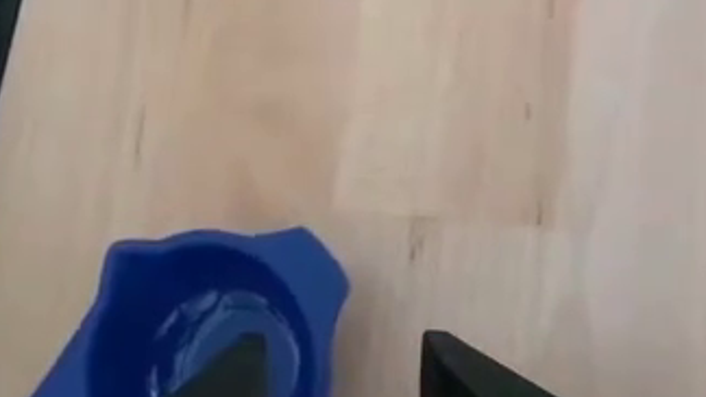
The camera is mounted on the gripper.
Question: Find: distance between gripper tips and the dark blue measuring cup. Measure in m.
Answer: 0.039

